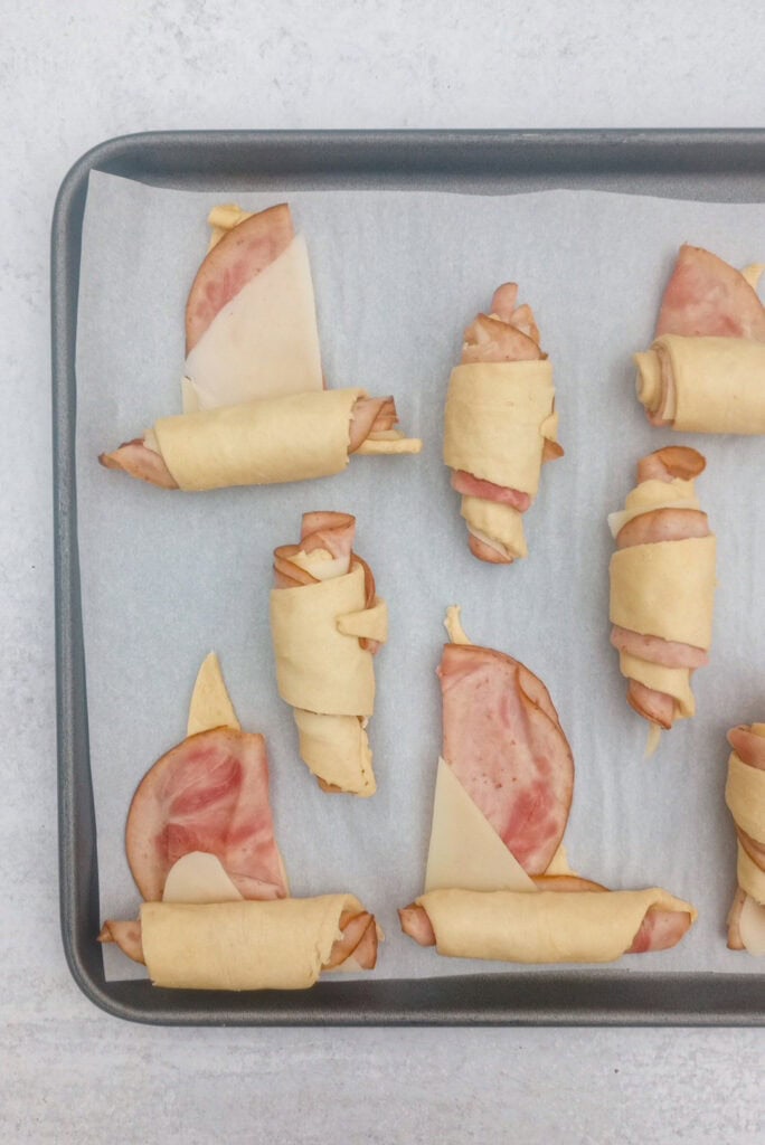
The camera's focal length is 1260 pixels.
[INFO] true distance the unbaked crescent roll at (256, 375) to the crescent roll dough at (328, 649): 108 mm
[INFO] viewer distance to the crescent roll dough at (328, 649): 456 mm
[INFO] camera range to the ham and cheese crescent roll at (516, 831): 471 mm
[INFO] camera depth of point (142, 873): 473 mm
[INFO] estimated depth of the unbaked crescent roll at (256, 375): 478 mm
